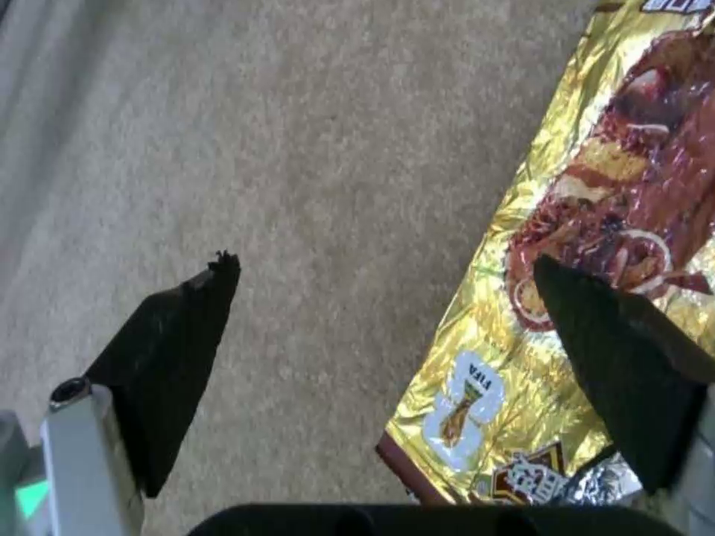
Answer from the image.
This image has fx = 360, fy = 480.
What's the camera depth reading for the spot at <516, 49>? 17.3 cm
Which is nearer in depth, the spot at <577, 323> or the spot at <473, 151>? the spot at <577, 323>
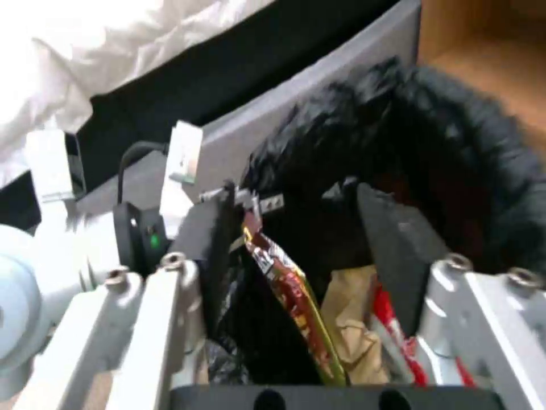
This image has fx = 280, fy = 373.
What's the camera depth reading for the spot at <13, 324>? 19.8 cm
